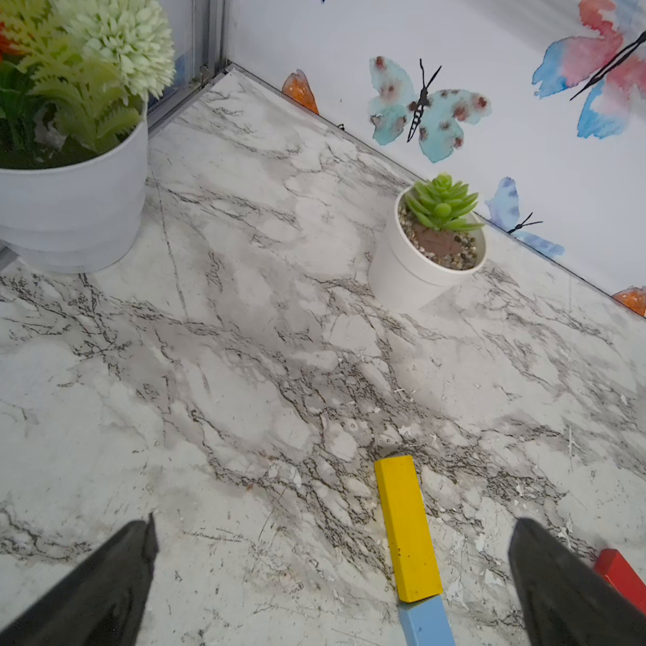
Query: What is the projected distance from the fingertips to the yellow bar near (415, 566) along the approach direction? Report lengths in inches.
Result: About 3.9 in
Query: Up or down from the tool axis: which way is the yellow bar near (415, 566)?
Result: Down
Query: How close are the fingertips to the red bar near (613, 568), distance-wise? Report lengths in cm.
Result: About 35.6 cm
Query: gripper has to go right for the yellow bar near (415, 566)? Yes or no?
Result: Yes
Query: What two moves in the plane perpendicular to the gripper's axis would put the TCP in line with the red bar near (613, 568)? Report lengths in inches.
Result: 9.7 in to the right / 8.8 in down
